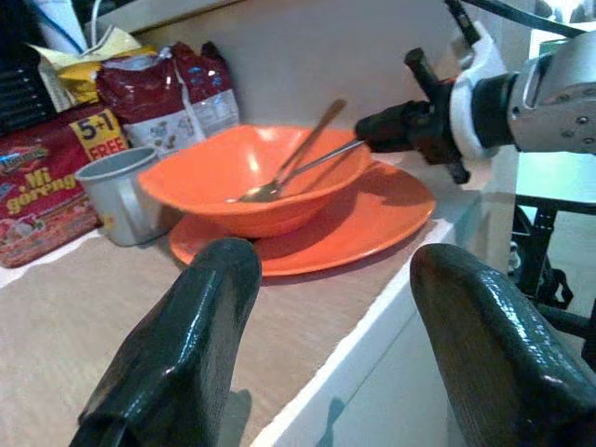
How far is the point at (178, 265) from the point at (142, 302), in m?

About 0.049m, straight-line.

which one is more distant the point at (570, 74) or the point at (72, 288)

The point at (72, 288) sits farther back.

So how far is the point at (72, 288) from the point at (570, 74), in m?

I'd say 0.400m.

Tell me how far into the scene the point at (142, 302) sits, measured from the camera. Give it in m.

Roughly 0.295m.

